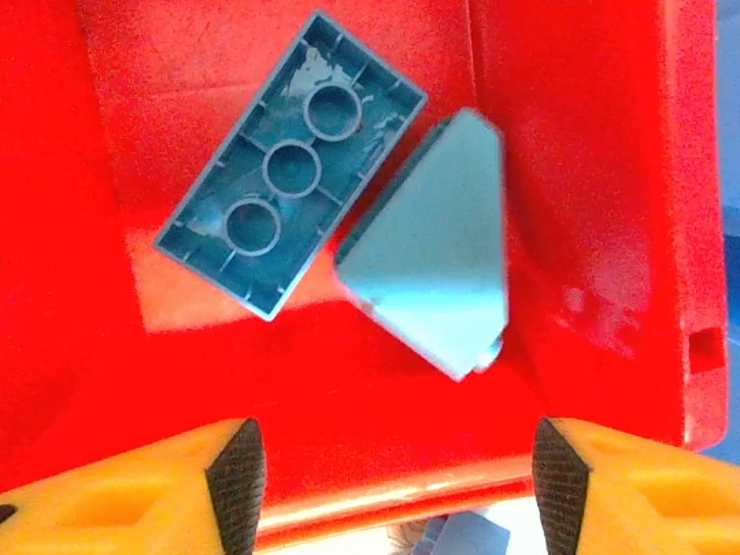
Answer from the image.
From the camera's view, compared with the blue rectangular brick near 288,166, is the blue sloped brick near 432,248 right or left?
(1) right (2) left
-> 1
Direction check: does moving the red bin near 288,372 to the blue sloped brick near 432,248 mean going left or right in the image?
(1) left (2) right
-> 2
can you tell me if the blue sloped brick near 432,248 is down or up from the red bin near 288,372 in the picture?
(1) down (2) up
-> 2
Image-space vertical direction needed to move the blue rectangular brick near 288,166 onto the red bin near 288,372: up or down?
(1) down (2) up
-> 1
